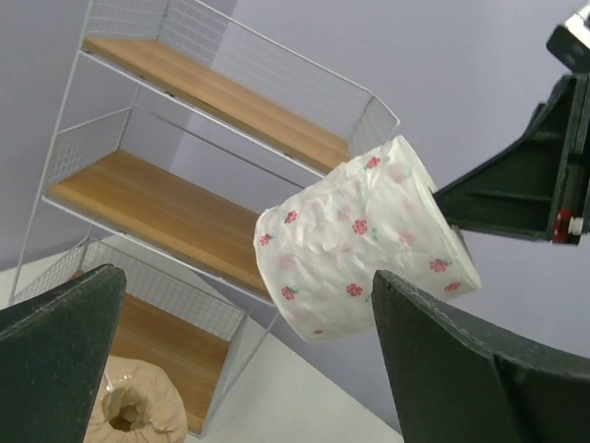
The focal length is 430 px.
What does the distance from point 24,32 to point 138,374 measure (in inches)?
16.53

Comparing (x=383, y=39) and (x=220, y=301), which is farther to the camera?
(x=220, y=301)

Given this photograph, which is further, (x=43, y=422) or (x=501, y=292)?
(x=501, y=292)

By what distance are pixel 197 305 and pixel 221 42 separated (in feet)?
1.650

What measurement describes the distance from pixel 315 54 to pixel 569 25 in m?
0.520

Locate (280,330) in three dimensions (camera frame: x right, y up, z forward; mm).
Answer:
(-31, -222, 868)

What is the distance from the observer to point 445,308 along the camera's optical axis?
0.108 m

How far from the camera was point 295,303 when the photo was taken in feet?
0.894

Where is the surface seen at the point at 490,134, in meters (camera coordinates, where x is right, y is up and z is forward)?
(0.304, 0.136, 0.693)

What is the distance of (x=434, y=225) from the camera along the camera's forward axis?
0.781 ft

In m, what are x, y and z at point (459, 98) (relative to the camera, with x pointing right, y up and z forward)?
(0.259, 0.194, 0.698)

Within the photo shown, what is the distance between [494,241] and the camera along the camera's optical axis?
0.715 metres

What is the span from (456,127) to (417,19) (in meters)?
0.182

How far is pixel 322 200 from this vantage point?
0.274 m

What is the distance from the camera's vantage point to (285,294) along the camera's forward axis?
0.897 ft

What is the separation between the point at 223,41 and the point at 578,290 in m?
0.739

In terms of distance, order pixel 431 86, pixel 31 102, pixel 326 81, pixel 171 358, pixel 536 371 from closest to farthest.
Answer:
1. pixel 536 371
2. pixel 31 102
3. pixel 171 358
4. pixel 431 86
5. pixel 326 81

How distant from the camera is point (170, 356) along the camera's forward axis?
0.649m

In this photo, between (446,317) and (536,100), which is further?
(536,100)

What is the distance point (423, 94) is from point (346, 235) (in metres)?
0.535

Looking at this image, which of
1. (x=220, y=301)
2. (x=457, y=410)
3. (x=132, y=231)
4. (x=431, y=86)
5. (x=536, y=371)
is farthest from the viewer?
(x=220, y=301)

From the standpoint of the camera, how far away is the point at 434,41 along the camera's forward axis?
69.2cm

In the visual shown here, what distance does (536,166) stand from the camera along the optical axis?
278mm
